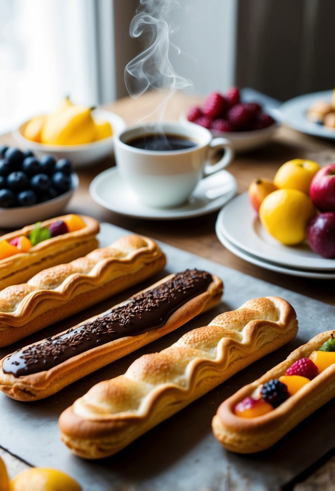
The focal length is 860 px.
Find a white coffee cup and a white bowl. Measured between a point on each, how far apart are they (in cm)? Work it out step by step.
White coffee cup: pixel (168, 164), depth: about 79.3 cm
White bowl: pixel (76, 150), depth: about 88.0 cm
Offset in the image plane: about 9.7 cm
Depth offset = 88.0 - 79.3 = 8.7 cm
Total distance = sqrt(offset in the image plane^2 + depth offset^2) = sqrt(9.7^2 + 8.7^2) = 13.0 cm
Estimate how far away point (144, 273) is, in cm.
72.1
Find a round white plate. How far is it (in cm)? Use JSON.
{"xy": [132, 206], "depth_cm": 82.5}
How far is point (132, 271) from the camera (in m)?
0.715
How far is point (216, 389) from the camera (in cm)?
61.5
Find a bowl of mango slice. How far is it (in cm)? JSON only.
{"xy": [72, 133], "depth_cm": 88.9}
